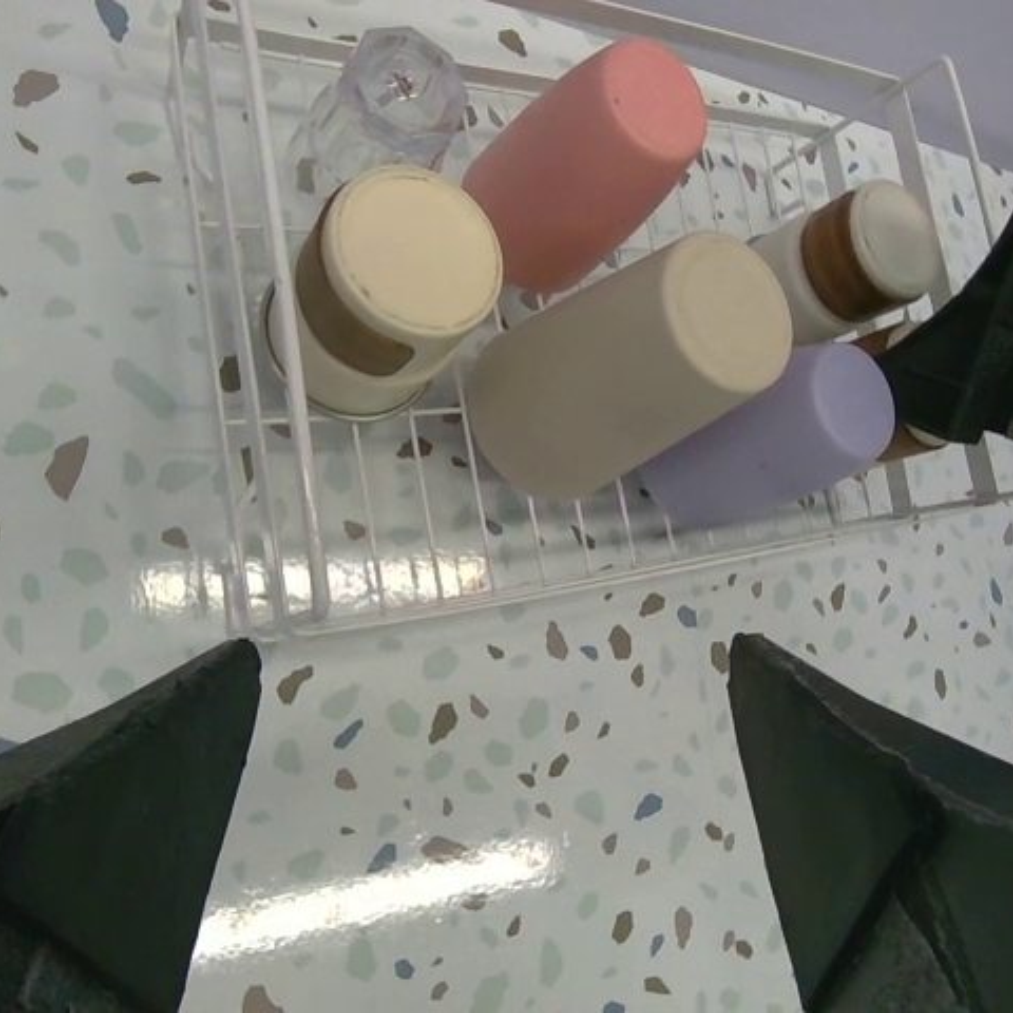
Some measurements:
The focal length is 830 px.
Which of the coral-red cup seen at x=577, y=174 or the dish rack is the shorter distance from the camera?
A) the dish rack
B) the coral-red cup
B) the coral-red cup
How far should the jaws open to grab the beige cup seen at x=638, y=359?
A) 1.6 in
B) 4.2 in
C) 2.6 in
D) 6.8 in
C) 2.6 in
How far does the camera sit from the beige cup seen at x=638, y=359?
A) 5.4 in
B) 49.1 in
C) 23.6 in
D) 11.3 in
D) 11.3 in
What is the maximum extent of the beige cup seen at x=638, y=359?
A) 1.8 in
B) 9.8 in
C) 3.2 in
D) 5.6 in
D) 5.6 in
